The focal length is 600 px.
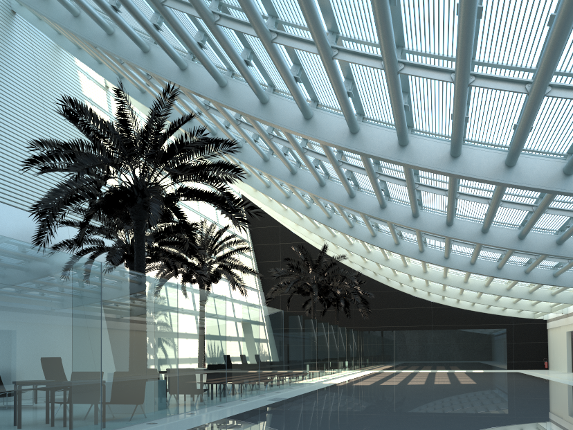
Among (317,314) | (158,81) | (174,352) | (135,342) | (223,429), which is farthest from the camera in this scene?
(317,314)

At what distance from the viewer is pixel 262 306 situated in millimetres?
17783

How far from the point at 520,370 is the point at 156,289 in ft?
108

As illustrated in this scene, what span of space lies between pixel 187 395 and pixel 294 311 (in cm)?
3112

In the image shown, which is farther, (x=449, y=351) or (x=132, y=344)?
(x=449, y=351)

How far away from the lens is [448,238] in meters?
18.8

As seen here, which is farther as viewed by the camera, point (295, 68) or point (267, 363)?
point (267, 363)

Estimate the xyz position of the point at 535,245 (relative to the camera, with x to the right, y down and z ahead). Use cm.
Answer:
(665, 83, 1634)

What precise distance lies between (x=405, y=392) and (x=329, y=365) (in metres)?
10.1

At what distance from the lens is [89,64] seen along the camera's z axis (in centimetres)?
2101

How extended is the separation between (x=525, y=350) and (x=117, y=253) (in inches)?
1165

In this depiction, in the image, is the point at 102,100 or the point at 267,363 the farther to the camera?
the point at 102,100

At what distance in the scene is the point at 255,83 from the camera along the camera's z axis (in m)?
11.6

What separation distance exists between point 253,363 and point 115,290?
7.64 m

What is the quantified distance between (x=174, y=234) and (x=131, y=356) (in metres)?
10.6

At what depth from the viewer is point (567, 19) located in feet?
20.9

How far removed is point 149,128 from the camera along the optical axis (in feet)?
43.8

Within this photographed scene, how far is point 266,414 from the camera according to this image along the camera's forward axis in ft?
38.8

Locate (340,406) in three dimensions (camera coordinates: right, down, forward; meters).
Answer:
(1.25, 4.38, 13.40)

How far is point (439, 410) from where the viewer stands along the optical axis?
40.7ft

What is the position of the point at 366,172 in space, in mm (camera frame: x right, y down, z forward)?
(1905, -984, 14877)

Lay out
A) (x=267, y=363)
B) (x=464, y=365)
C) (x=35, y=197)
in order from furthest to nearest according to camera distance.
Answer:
(x=464, y=365) > (x=35, y=197) > (x=267, y=363)

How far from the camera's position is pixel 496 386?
21111 millimetres
